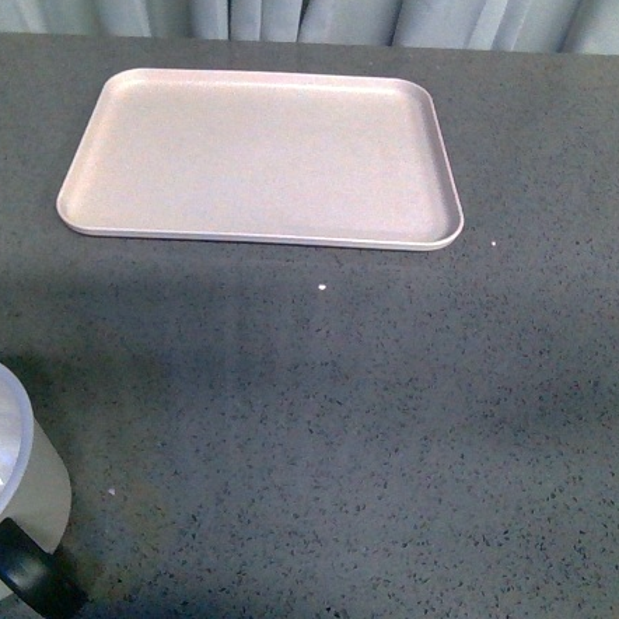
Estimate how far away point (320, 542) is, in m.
0.281
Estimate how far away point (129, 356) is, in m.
0.349
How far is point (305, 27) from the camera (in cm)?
59.5
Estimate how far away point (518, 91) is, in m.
0.548
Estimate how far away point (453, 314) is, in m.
0.381
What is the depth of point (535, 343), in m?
0.363
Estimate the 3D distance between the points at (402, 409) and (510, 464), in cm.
6.5
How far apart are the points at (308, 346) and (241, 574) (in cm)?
13.9
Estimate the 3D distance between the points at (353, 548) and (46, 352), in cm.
21.6
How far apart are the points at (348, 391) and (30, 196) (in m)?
0.294
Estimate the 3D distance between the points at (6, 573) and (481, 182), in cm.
42.8
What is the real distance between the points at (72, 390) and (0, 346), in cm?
5.6
